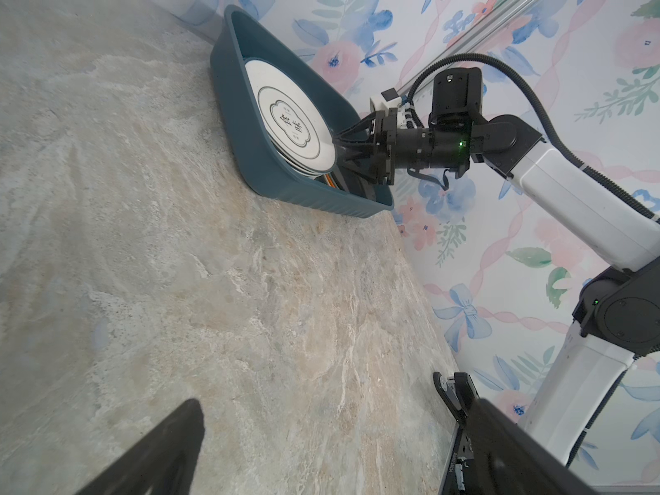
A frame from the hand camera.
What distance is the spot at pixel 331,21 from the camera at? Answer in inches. Approx. 21 inches.
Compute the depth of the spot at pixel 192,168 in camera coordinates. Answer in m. Approx. 0.30 meters.
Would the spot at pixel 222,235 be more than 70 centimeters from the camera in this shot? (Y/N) N.
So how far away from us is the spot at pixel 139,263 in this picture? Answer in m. Approx. 0.23 meters.
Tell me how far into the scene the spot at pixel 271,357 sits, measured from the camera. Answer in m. Approx. 0.28 meters.
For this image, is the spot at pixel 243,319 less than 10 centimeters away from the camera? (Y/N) N.
